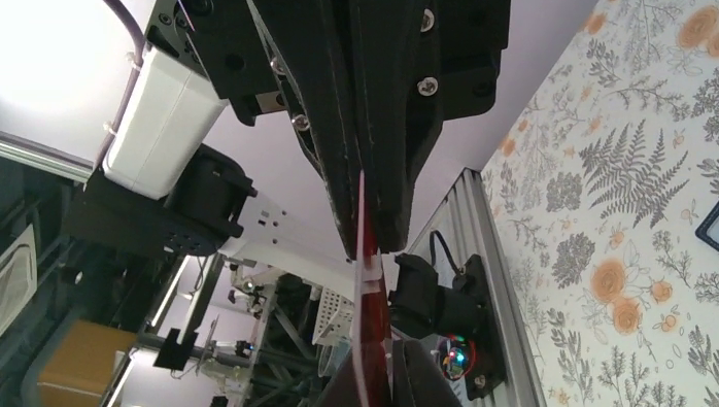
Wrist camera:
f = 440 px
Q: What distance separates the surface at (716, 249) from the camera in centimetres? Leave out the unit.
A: 30.4
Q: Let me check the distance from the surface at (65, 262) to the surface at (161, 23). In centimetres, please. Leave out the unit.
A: 525.5
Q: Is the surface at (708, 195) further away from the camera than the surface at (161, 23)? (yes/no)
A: Yes.
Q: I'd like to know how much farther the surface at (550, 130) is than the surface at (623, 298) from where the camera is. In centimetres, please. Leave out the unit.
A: 20.3
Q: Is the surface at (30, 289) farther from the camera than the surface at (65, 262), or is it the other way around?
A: surface at (65, 262)
